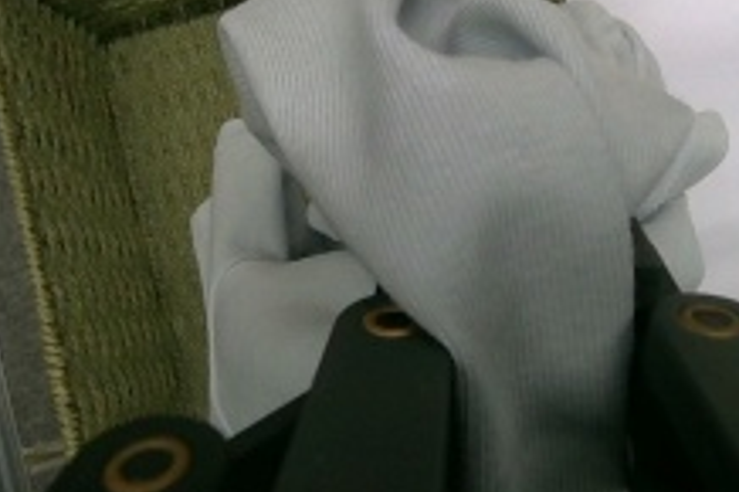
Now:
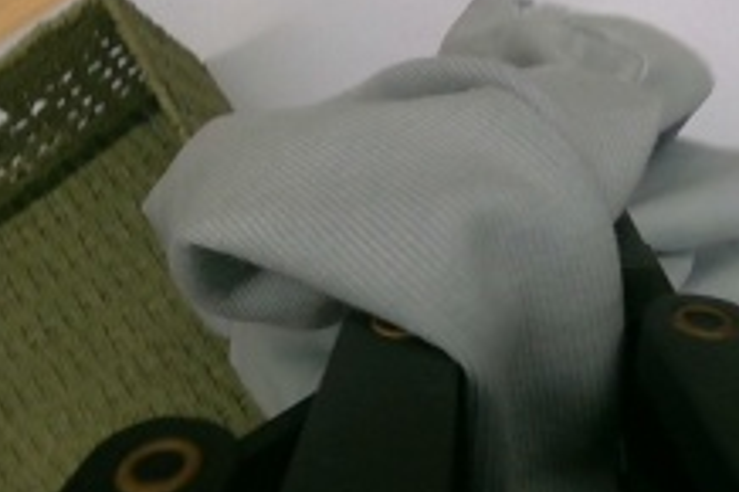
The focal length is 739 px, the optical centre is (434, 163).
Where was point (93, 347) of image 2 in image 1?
hidden
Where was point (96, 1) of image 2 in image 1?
out of view
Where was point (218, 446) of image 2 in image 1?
on the gripper
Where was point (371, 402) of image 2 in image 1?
on the gripper
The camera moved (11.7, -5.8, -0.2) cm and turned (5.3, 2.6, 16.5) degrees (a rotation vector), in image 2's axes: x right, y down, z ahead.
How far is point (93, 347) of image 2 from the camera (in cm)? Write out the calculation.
Match in image 1: hidden, so can't triangulate
Depth: about 42.3 cm
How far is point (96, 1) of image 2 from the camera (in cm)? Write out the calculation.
Match in image 1: out of view, so can't triangulate
Depth: about 33.8 cm
